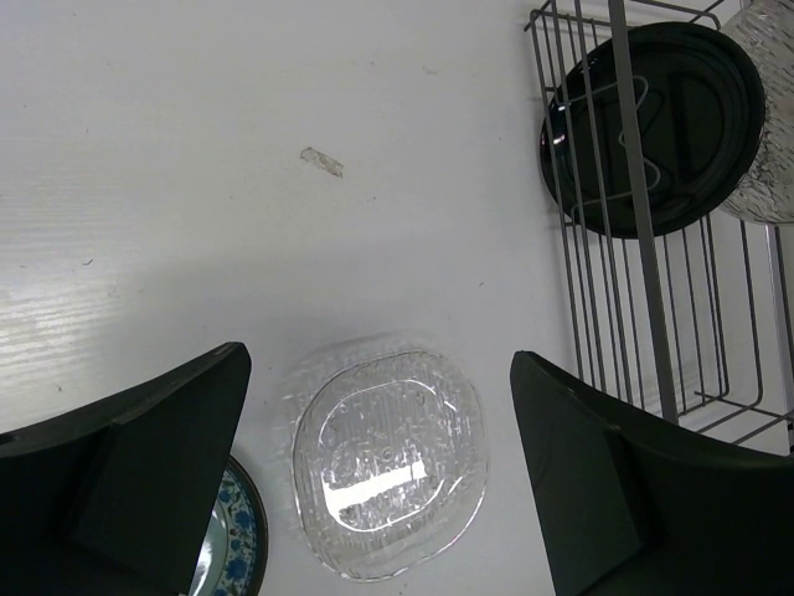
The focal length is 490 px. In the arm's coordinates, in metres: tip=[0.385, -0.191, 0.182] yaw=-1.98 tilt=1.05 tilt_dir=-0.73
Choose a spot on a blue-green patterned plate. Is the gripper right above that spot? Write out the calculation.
Blue-green patterned plate: pixel (230, 570)
Spot straight below the gripper: (254, 348)
Gap right in the picture ≈ -0.010 m
Gap up in the picture ≈ -0.128 m
Picture right, in the arm's axes = (cos(yaw), sin(yaw)) = (cos(-1.98), sin(-1.98)) = (-0.398, -0.917)
Picture up, in the arm's axes = (-sin(yaw), cos(yaw)) = (0.917, -0.398)
Move = gap right × picture right + gap up × picture up = -0.010 × (-0.398, -0.917) + (-0.128) × (0.917, -0.398) = (-0.113, 0.060) m
Target = tip + move = (0.385, -0.191) + (-0.113, 0.060) = (0.272, -0.131) m
Distance to move = √((-0.113)² + 0.060²) = 0.128 m
Lined up (within 0.02 m)? 0.128 ≥ 0.02, so no
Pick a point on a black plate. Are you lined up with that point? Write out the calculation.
Black plate: pixel (699, 90)
Spot straight below the gripper: (254, 348)
Gap right in the picture ≈ 0.262 m
Gap up in the picture ≈ 0.177 m
Picture right, in the arm's axes = (cos(yaw), sin(yaw)) = (cos(-1.98), sin(-1.98)) = (-0.398, -0.917)
Picture up, in the arm's axes = (-sin(yaw), cos(yaw)) = (0.917, -0.398)
Move = gap right × picture right + gap up × picture up = 0.262 × (-0.398, -0.917) + 0.177 × (0.917, -0.398) = (0.058, -0.311) m
Target = tip + move = (0.385, -0.191) + (0.058, -0.311) = (0.443, -0.502) m
Distance to move = √(0.058² + (-0.311)²) = 0.316 m
Lined up (within 0.02 m)? 0.316 ≥ 0.02, so no
